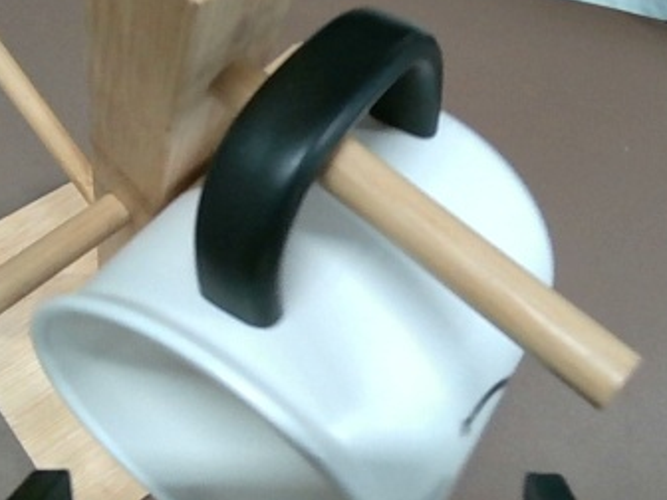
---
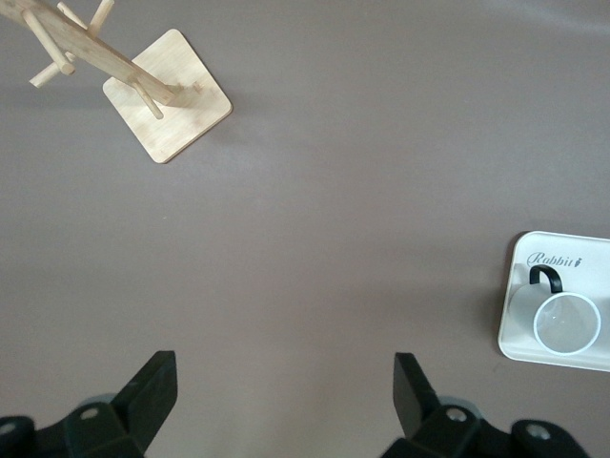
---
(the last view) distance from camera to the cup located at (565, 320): 58.3 cm
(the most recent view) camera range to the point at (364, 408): 64.8 cm
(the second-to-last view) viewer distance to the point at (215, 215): 12.5 cm
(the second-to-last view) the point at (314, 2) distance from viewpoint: 50.3 cm
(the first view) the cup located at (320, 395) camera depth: 14.1 cm
